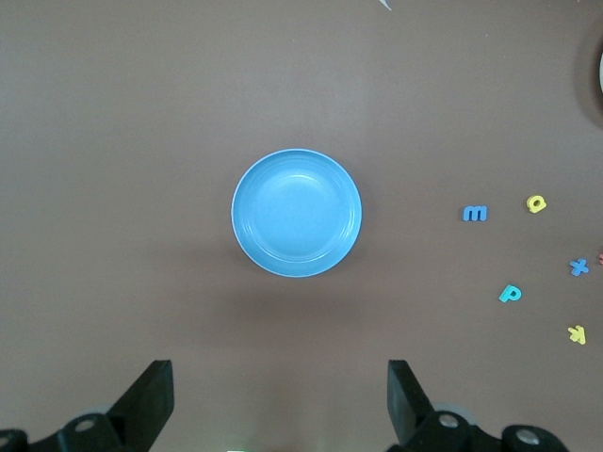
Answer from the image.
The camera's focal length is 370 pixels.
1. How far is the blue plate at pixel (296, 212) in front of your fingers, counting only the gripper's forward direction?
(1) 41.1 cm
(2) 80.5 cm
1
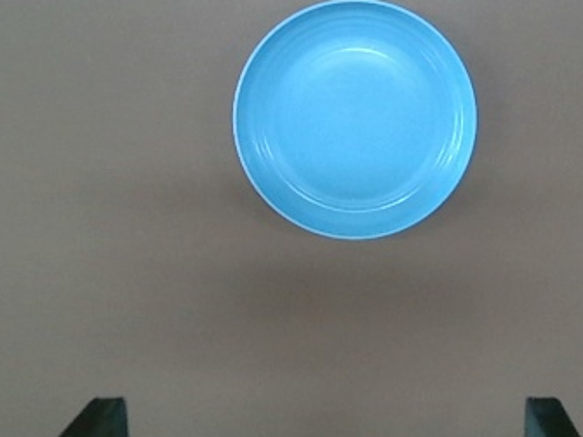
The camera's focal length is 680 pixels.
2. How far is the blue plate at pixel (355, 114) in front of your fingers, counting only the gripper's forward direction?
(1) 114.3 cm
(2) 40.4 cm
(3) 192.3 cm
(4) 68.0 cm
2
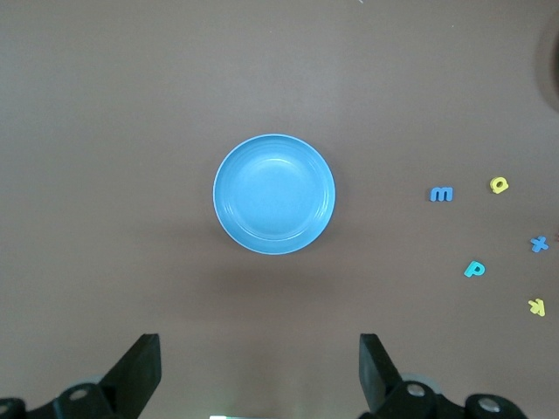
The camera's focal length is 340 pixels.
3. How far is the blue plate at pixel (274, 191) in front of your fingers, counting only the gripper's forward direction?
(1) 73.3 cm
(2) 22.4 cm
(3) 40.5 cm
3
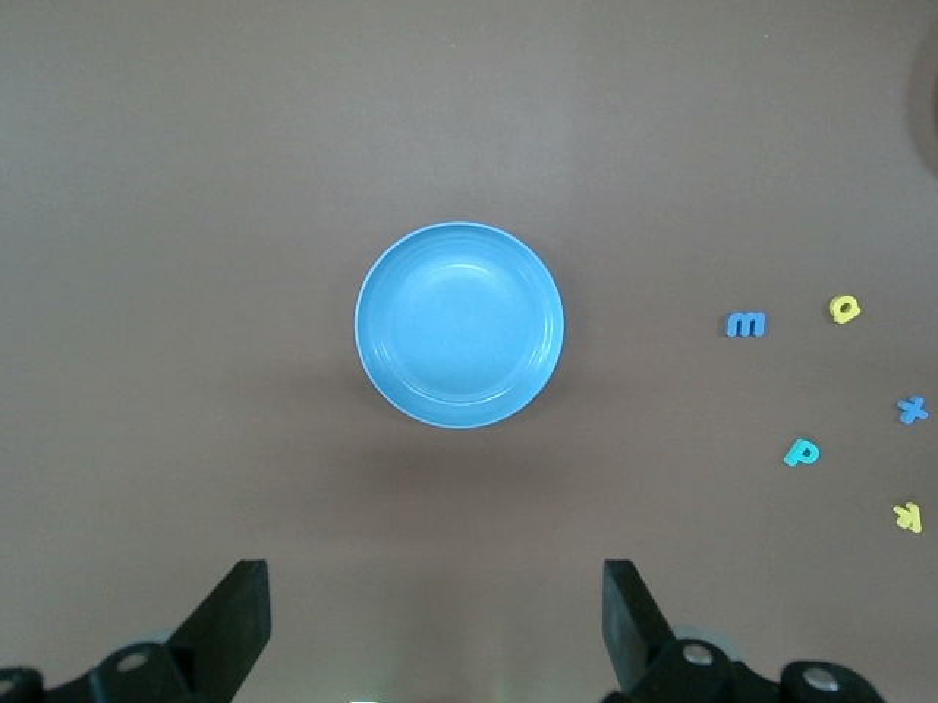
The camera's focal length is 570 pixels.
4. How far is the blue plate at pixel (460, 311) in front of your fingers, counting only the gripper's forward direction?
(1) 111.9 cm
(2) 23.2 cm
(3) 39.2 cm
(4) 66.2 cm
3
